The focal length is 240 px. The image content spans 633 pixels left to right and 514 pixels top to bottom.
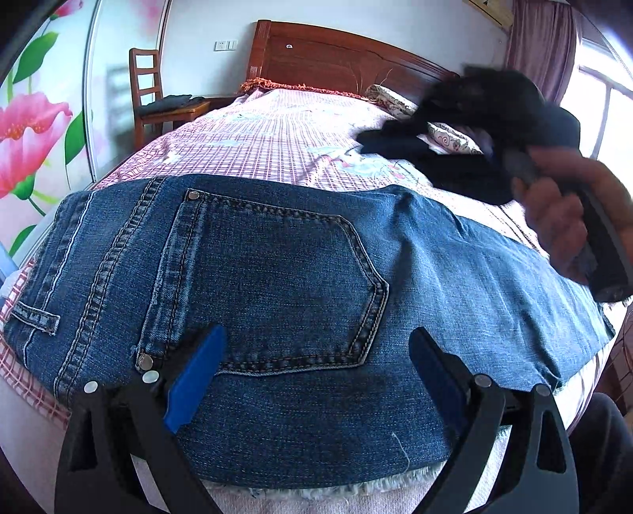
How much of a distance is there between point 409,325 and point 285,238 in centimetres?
9.5

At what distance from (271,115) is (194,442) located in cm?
76.9

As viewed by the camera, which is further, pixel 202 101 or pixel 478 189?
pixel 202 101

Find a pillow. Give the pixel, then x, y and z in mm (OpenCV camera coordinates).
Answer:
(454, 138), at (600, -551, 830)

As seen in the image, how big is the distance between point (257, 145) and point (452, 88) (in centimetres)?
34.5

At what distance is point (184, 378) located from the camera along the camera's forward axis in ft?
0.221

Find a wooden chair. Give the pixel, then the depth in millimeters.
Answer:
(150, 91), 914 millimeters

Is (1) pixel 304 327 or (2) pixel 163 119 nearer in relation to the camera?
(1) pixel 304 327

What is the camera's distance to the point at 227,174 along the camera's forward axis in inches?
10.59

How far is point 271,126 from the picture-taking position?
20.02 inches

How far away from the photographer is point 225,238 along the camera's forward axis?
146mm

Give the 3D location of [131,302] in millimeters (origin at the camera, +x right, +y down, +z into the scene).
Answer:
(-100, 20, 103)

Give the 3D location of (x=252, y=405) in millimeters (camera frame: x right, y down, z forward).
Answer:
(-28, 62, 93)

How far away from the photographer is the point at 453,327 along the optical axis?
5.45 inches

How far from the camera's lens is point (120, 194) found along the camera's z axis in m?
0.145

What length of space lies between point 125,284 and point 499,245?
336mm

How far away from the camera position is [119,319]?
96 mm

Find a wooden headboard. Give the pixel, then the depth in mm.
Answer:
(336,59), 1314 mm

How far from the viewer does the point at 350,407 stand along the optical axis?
0.327 feet

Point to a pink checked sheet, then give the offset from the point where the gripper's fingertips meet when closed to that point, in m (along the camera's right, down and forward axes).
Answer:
[257, 138], offset (-0.110, -0.274, 0.278)

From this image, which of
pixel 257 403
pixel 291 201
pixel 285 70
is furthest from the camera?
pixel 285 70
